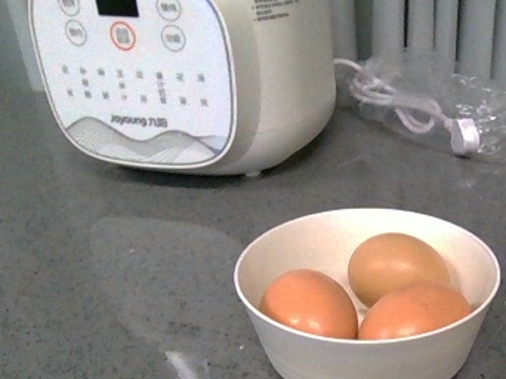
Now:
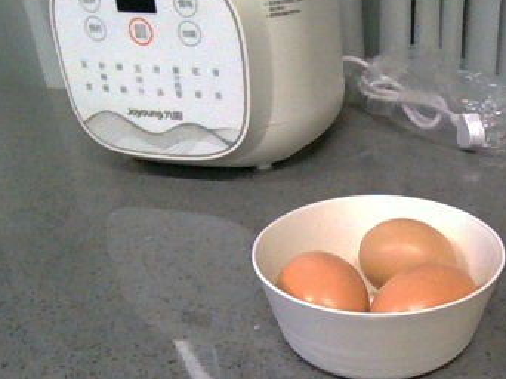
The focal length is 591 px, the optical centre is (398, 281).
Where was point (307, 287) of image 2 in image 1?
[291, 310]
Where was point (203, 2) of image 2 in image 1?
[187, 5]
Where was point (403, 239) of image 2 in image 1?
[394, 255]
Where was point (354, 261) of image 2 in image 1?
[342, 279]
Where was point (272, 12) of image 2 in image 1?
[260, 16]
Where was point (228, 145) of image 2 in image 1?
[214, 153]
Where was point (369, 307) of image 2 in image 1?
[357, 330]
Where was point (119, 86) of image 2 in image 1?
[101, 92]
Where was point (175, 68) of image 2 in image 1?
[159, 74]
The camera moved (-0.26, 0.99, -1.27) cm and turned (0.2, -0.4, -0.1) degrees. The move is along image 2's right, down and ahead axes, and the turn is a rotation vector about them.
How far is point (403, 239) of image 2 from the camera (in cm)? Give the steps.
In image 1: (394, 255)
Lens distortion: small
Corrected for the turn = (394, 255) rotated by (-0.2, 0.4, 0.1) degrees = (398, 257)
Shift in y = 257 - 239 = 18 px
Pixels from centre = 257 - 281 = -24 px
Depth = (focal length * move down - pixels from centre * move ahead) / shift = (591 * 0.99 - (-24) * (-1.27)) / 18 = (585.09 - 30.48) / 18 = 554.61 / 18 = 30.8 cm
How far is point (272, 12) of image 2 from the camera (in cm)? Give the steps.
In image 1: (260, 16)
Lens distortion: small
Corrected for the turn = (260, 16) rotated by (-0.2, 0.4, 0.1) degrees = (265, 19)
Shift in x = 265 - 272 = -7 px, too small to triangulate
Depth by eye: about 41.9 cm
